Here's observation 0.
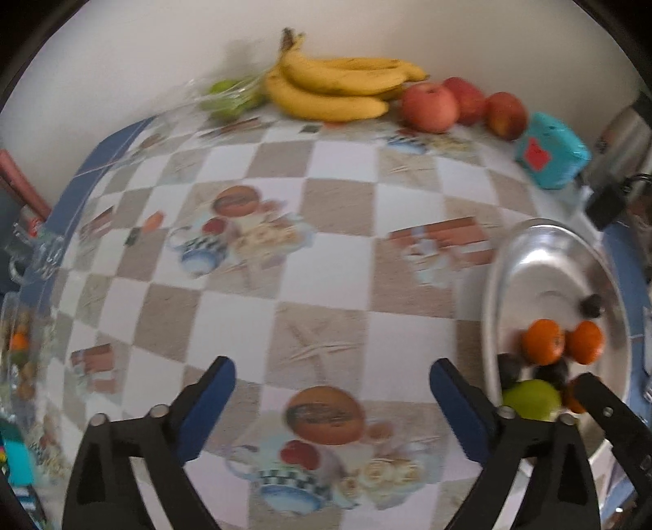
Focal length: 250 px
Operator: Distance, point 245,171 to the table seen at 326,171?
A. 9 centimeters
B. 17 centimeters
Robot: A.
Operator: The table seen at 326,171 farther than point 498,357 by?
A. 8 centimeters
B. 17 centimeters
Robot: A.
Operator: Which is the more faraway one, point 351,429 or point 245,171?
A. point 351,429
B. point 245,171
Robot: B.
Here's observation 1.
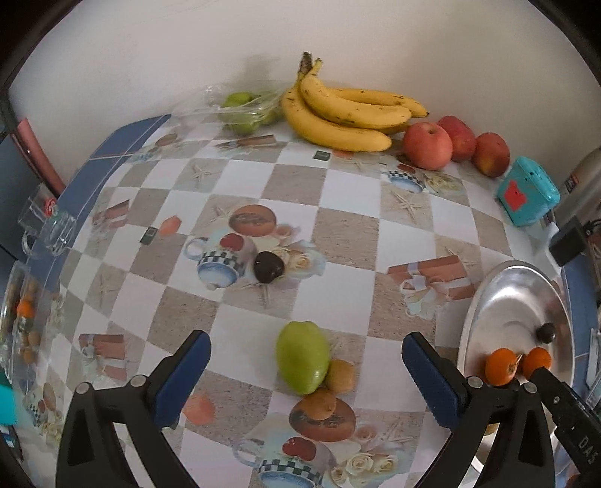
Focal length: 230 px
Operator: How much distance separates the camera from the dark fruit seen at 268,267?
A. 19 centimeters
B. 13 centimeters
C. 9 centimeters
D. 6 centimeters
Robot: A.
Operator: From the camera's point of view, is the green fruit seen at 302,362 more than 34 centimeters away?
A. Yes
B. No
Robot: B.
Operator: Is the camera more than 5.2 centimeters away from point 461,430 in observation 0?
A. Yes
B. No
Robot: A.
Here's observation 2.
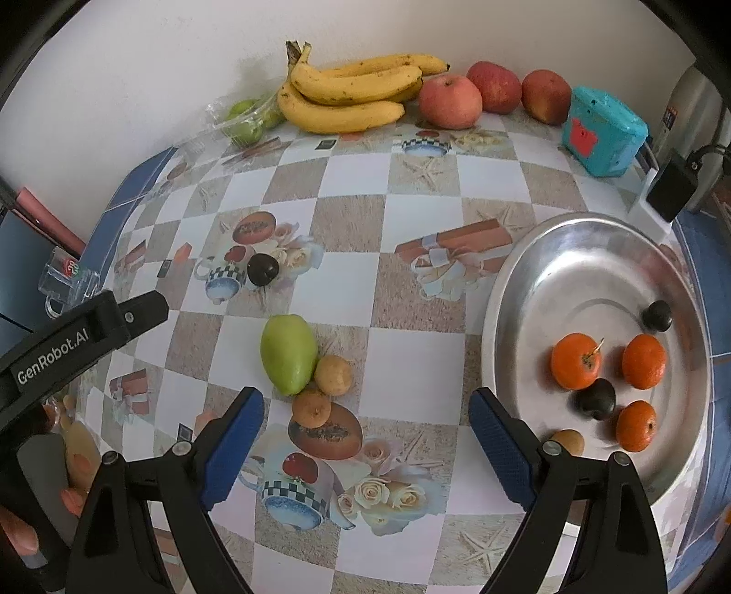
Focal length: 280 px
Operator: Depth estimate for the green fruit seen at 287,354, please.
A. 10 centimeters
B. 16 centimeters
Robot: B.
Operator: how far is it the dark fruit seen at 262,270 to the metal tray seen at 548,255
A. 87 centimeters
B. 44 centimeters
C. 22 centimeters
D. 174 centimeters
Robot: C.
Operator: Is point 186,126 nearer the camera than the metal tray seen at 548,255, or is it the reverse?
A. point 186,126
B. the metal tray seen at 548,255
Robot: B.
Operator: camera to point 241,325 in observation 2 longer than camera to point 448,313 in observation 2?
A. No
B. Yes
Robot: B.
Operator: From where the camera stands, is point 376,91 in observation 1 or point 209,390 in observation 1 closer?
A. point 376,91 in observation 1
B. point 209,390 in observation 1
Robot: B.
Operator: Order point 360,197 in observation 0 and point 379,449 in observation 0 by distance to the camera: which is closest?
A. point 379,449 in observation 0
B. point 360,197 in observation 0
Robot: A.
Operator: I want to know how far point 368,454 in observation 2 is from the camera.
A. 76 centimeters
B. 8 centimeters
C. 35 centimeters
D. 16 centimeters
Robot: D.
